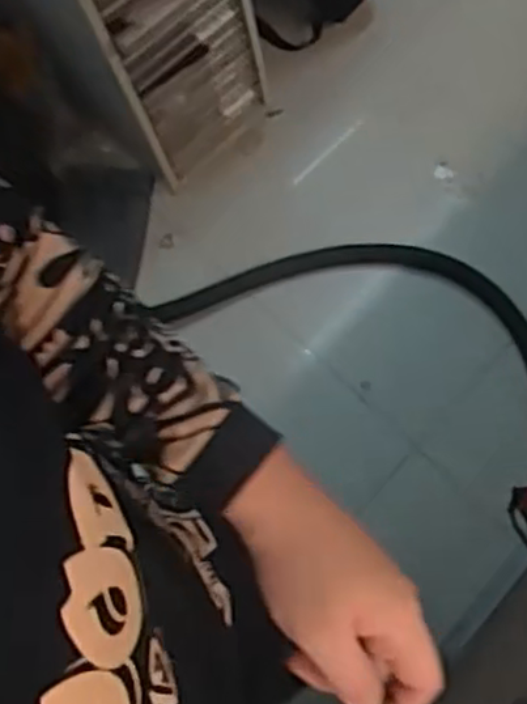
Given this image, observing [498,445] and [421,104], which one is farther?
[421,104]

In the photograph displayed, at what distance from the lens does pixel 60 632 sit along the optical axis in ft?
1.048

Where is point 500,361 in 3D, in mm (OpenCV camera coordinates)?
(445, 17, 1572)

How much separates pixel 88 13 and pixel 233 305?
0.632 metres

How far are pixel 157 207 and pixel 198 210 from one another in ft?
0.254

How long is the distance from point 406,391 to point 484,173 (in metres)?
0.499

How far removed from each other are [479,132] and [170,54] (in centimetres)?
70.0

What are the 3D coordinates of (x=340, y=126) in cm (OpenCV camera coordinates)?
(16.7, -48.4, 179.9)

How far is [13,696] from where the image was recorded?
0.995ft

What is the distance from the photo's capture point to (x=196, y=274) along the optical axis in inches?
66.88

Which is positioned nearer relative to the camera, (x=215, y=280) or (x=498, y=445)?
(x=498, y=445)

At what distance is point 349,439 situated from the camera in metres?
1.582

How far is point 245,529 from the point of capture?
19.62 inches

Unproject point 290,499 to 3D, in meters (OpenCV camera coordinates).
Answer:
(0.018, 0.083, 0.509)

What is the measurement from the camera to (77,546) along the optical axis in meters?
0.332

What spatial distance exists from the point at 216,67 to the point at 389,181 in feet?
1.369

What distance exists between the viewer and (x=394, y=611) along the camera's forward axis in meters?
0.493

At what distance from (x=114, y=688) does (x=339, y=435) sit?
1.251 metres

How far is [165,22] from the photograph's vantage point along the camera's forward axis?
4.451 ft

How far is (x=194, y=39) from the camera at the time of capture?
4.793 ft
